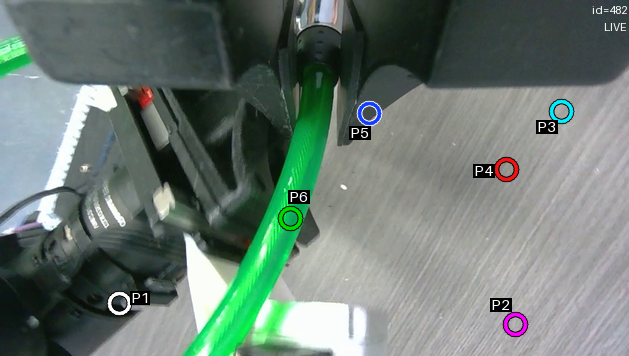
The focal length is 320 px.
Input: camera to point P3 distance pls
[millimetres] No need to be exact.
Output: 229
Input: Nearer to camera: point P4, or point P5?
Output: point P5
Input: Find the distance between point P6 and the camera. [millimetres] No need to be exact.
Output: 92
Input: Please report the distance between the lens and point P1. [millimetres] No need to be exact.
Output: 141
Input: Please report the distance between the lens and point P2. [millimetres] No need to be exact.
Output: 243
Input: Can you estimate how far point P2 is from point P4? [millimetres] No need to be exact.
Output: 119
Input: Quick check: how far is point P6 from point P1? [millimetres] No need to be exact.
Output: 104
